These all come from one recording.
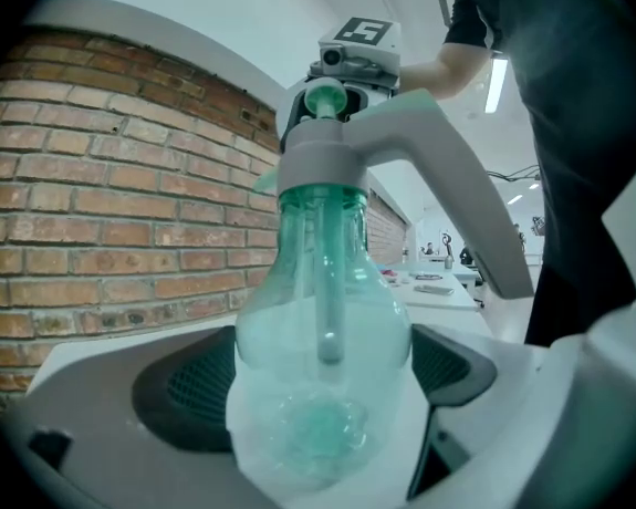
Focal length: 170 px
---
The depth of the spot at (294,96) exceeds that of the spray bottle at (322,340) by 2.5 inches.
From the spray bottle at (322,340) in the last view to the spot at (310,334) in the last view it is 0.2 inches.
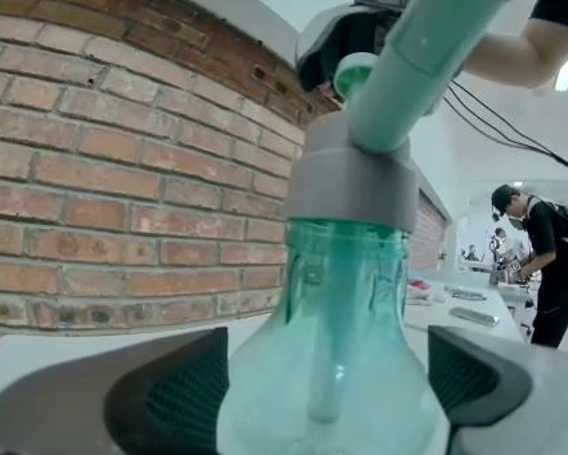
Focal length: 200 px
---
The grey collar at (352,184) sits 2.6 inches from the camera.
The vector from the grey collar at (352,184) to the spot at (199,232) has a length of 15.7 inches.
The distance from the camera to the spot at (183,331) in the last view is 14.9 inches.
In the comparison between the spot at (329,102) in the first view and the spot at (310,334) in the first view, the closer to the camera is the spot at (310,334) in the first view.
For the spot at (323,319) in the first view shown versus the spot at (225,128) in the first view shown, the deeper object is the spot at (225,128) in the first view shown.
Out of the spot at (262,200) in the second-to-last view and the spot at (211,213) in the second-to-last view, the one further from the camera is the spot at (262,200) in the second-to-last view.
